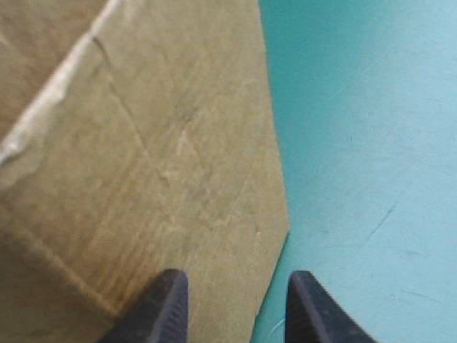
Input: To aim at the box at x=119, y=165, where should the TCP go, across and up or down (inches)?
Output: 0.9 in to the left, 1.7 in up
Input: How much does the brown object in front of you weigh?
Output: Can't tell from a photo.
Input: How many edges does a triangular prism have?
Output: A triangular prism has nine edges.
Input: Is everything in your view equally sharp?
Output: No, the nearest brown edges on the left look blurry, while other parts are clearer.
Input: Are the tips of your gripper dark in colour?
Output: Yes, they're dark.
Input: Tell me the sideways offset of the point at x=402, y=117 relative to the end effector. Give it in inches.
Output: 4.0 in to the right
